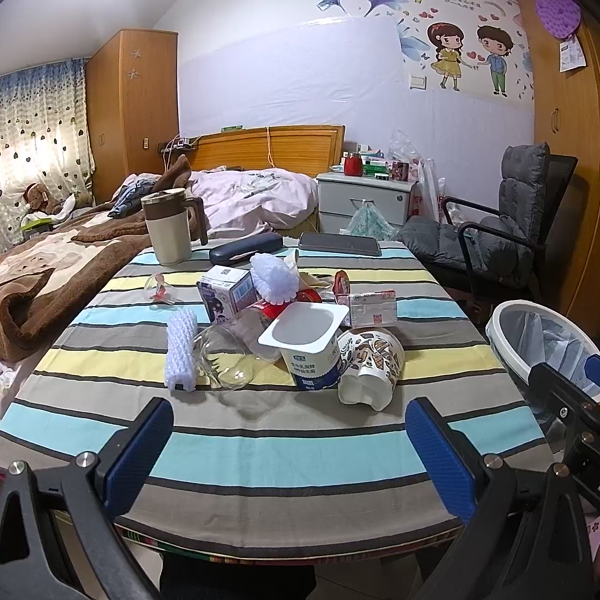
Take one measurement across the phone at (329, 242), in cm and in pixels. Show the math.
True size ≈ 16.4 cm
Edge pixels: (298, 240), (380, 247)
Size in the image = √((380 − 298)² + (247 − 240)²) = 82 px
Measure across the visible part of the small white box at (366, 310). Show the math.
True size ≈ 3.4 cm
Edge pixels: (365, 293), (368, 327)
Size in the image = √((368 − 365)² + (327 − 293)²) = 34 px
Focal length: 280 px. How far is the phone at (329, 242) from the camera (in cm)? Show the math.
Distance from the camera = focal length × true size ÷ size in the image = 280 × 16.4 ÷ 82 = 56.0 cm
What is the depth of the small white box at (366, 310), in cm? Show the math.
Distance from the camera = focal length × true size ÷ size in the image = 280 × 3.4 ÷ 34 = 28.0 cm
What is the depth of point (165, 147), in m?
1.756
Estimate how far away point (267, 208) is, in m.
1.015
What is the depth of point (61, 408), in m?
0.215
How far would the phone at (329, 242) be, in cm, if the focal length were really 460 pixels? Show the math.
Distance from the camera = focal length × true size ÷ size in the image = 460 × 16.4 ÷ 82 = 92.0 cm
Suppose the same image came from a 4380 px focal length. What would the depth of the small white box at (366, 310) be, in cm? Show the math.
Distance from the camera = focal length × true size ÷ size in the image = 4380 × 3.4 ÷ 34 = 438.0 cm
